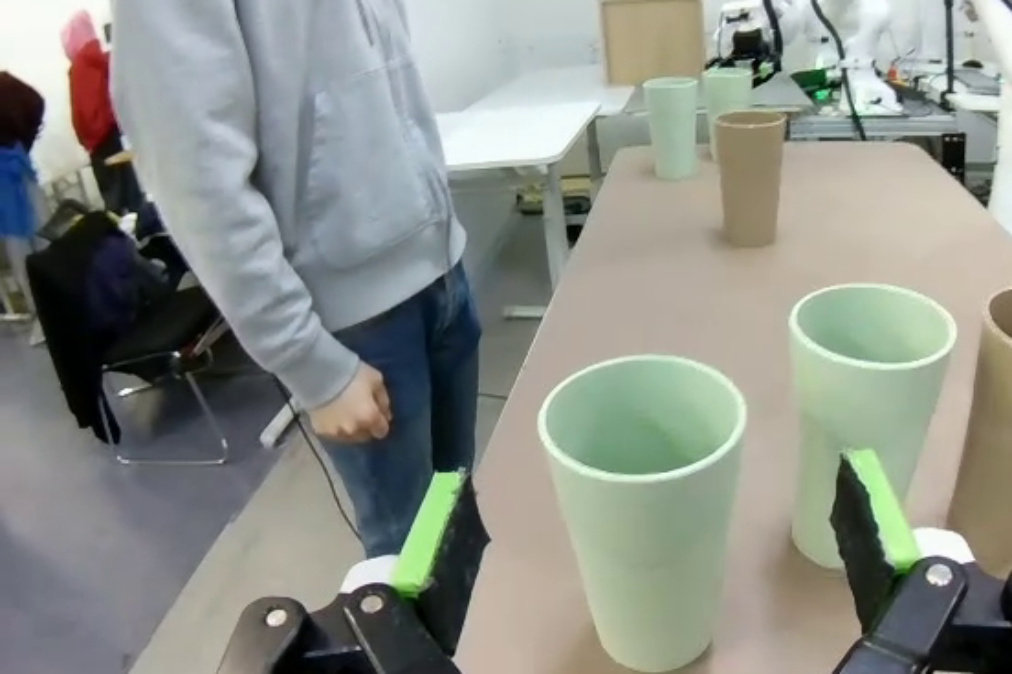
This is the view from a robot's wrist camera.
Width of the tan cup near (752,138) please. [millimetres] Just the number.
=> 72
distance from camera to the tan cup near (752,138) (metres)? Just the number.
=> 0.743
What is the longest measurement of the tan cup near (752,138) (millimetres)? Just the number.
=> 172
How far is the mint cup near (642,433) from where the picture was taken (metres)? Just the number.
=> 0.322
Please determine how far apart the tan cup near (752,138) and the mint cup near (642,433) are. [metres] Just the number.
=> 0.510
